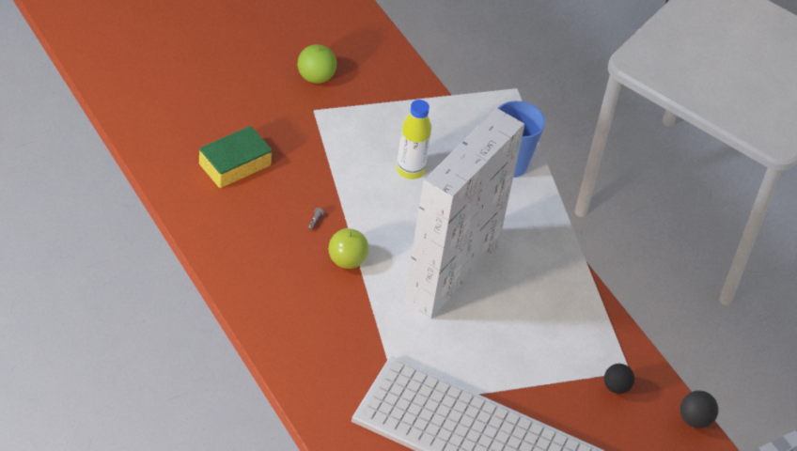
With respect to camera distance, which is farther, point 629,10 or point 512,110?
point 629,10

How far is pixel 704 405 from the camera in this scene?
2.662m

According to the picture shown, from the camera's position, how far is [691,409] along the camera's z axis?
2.665 metres

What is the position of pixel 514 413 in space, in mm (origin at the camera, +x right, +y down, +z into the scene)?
(171, 278, 2667)

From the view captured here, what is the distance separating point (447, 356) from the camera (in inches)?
107.93

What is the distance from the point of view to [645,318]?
152.64 inches

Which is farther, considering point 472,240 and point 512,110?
point 512,110

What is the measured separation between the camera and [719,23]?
3829mm

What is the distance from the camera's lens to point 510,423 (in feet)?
8.708

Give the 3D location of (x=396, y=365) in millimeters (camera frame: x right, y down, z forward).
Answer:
(-4, 208, 2700)

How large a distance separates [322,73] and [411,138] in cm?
24.8

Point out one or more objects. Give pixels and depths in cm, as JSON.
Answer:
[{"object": "ball", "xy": [699, 409], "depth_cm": 266.1}, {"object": "box", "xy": [462, 211], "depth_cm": 264.7}]

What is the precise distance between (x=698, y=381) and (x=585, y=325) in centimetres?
104.2

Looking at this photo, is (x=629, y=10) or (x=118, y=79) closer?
(x=118, y=79)

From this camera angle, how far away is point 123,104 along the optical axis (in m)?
3.023

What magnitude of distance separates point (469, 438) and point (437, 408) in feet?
0.228

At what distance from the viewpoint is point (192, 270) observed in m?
2.806

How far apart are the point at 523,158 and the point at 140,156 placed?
24.65 inches
